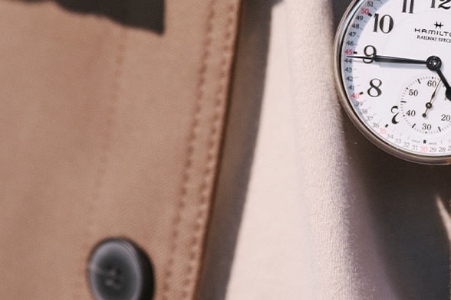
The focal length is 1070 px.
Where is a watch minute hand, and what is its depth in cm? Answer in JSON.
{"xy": [389, 59], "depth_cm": 26.9}
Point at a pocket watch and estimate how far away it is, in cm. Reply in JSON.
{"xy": [435, 52], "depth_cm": 26.8}
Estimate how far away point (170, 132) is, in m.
0.288
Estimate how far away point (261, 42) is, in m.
0.297
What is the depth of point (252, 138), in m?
0.295
